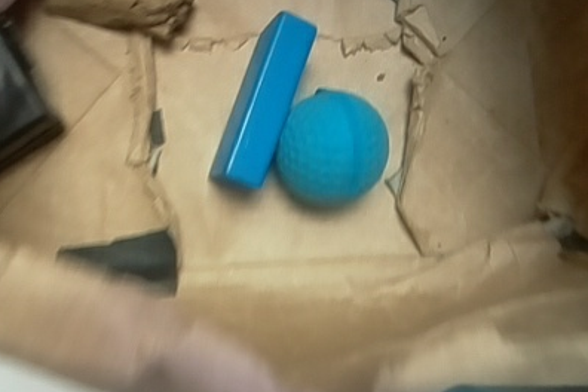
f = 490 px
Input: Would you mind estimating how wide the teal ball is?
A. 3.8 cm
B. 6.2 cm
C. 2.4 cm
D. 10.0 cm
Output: A.
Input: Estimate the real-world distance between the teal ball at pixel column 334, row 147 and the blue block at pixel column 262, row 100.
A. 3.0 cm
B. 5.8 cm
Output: A.
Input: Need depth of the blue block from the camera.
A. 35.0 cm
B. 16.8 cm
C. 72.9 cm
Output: B.
